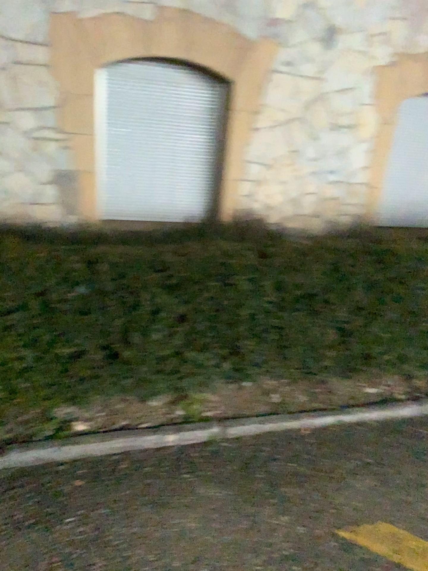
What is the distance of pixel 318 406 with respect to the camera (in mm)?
2334

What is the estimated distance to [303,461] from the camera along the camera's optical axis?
2006mm

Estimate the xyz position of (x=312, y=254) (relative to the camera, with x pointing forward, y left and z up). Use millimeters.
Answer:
(2148, -451, 114)

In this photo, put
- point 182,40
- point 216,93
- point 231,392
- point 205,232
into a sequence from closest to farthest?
point 231,392
point 205,232
point 182,40
point 216,93

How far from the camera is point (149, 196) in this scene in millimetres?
4871

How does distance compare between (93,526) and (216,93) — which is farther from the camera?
(216,93)

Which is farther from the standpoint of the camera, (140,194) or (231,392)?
(140,194)

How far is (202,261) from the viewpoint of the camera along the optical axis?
1.95 metres

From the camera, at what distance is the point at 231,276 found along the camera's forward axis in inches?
77.3

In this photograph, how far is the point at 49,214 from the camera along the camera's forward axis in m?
4.57

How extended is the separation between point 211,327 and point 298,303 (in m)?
0.41

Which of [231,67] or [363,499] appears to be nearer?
[363,499]

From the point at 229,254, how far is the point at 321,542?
1.14m

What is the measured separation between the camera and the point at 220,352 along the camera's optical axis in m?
2.05

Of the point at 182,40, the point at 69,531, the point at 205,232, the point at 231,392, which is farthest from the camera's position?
the point at 182,40

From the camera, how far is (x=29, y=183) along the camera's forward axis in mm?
4461

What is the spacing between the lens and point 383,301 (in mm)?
2152

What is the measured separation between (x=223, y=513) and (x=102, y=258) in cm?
106

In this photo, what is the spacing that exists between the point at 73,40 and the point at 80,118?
0.66 meters

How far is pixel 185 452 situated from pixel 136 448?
0.68ft

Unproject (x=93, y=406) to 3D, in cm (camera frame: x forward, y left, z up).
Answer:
(204, 52, -55)

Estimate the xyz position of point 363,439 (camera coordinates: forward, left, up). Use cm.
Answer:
(216, -69, -73)

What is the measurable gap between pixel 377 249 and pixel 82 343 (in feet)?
4.68
